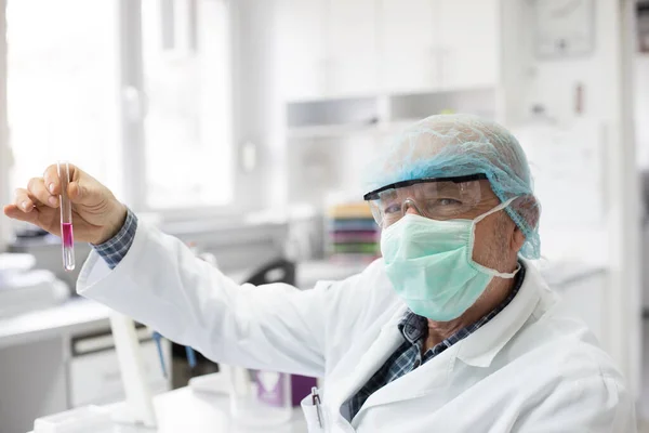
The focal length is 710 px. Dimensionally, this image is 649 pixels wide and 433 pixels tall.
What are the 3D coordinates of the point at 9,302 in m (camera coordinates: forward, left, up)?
(2.49, 1.10, -0.30)

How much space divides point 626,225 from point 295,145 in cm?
188

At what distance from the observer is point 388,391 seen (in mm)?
1162

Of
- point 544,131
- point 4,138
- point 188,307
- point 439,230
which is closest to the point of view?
point 439,230

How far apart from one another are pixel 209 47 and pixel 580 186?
2234mm

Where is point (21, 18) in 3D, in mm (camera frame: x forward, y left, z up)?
(3000, 1277, 831)

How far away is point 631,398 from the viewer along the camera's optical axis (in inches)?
40.9

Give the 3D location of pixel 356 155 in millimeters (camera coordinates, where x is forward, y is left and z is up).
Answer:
(4266, -191, 366)

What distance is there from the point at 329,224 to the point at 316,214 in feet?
1.19

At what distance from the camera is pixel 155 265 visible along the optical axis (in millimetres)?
1381

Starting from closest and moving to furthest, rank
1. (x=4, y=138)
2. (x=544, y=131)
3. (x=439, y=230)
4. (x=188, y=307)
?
(x=439, y=230) < (x=188, y=307) < (x=4, y=138) < (x=544, y=131)

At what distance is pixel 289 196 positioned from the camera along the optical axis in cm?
418

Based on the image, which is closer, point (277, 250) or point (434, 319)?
point (434, 319)

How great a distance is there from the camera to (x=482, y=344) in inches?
44.1

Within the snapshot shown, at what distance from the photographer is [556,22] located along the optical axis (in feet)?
11.8

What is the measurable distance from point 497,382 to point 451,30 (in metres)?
2.80

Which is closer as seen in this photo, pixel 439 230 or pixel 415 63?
pixel 439 230

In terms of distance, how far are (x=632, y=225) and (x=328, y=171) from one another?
1740 millimetres

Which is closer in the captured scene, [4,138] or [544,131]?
[4,138]

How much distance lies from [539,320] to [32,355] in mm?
1858

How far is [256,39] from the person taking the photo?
14.1 ft

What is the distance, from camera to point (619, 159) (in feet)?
11.6

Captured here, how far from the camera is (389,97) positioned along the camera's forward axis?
3.79 meters
